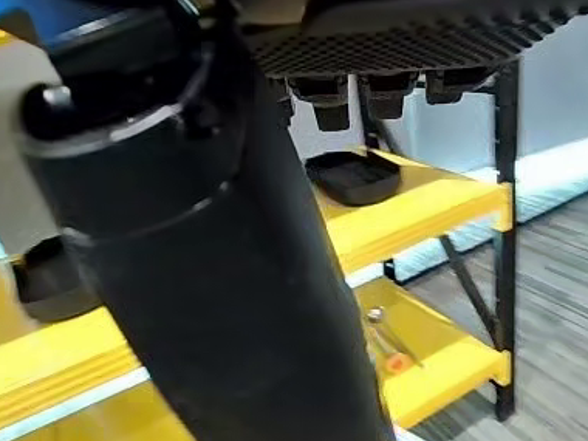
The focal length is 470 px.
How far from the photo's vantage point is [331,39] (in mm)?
76

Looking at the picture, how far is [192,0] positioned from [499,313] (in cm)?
89.3

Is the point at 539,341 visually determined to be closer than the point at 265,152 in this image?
No

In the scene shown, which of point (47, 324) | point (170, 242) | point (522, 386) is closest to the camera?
point (170, 242)

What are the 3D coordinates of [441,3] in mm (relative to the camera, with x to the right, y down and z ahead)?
(20, -29, 62)

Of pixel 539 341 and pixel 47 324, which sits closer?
pixel 47 324

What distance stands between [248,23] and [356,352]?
0.194ft

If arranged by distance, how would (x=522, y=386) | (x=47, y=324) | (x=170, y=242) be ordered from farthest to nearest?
1. (x=522, y=386)
2. (x=47, y=324)
3. (x=170, y=242)

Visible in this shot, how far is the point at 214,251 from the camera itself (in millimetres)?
64

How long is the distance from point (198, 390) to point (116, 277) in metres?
0.02

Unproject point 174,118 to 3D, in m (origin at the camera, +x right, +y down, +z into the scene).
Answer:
(-0.014, -0.012, 0.060)

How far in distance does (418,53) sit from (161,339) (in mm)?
64

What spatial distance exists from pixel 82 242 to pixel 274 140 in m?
0.03

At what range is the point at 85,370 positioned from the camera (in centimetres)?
50.2

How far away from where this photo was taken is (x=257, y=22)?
0.225 ft

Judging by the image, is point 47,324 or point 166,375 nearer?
point 166,375

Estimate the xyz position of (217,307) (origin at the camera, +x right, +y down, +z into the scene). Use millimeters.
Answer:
(-11, 12, 67)

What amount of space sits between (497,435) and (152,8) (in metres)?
1.16

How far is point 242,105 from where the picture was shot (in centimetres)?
6.3

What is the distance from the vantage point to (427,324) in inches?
40.00

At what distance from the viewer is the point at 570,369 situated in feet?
3.64

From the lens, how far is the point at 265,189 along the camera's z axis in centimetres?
6.4

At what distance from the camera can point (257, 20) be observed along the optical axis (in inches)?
2.69
